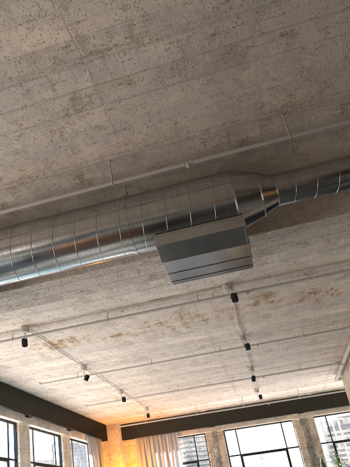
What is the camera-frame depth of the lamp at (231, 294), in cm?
623.2
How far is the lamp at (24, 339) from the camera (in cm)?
679.5
